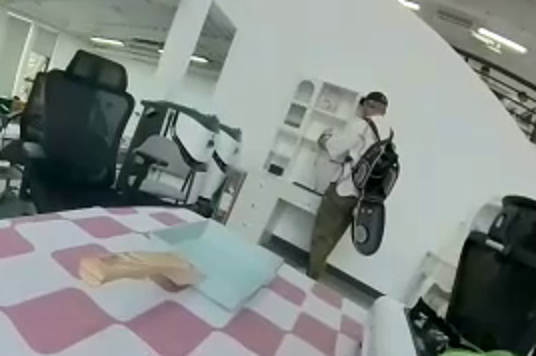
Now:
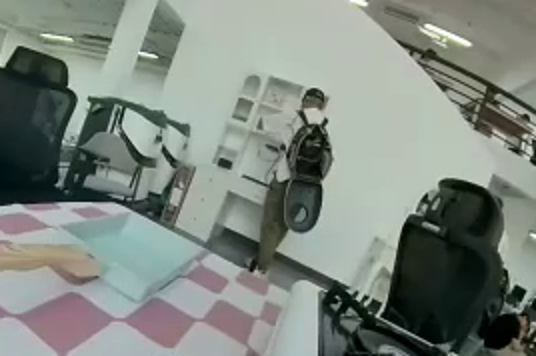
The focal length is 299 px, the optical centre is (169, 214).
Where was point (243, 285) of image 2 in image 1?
[318, 297]
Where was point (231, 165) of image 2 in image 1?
[282, 171]
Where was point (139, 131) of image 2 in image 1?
[191, 135]
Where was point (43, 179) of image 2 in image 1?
[100, 180]
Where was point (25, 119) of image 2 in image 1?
[83, 121]
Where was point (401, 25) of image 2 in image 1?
[454, 29]
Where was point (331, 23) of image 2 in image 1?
[383, 27]
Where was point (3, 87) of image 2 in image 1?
[63, 89]
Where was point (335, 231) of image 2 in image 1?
[386, 243]
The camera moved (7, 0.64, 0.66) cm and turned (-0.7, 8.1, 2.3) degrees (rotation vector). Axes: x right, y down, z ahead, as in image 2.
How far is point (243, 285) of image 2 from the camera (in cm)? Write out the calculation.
Same point in image 1: (318, 297)
Lens distortion: too large to triangulate
Depth by eye ~ 53.9 cm
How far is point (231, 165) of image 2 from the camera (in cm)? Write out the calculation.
Same point in image 1: (282, 171)
Lens distortion: small
Without the rotation = (282, 171) rotated by (0.7, -8.1, -2.3) degrees = (234, 166)
Disparity in x = 234 - 231 = 3 px, too small to triangulate
Depth by eye ~ 332.4 cm
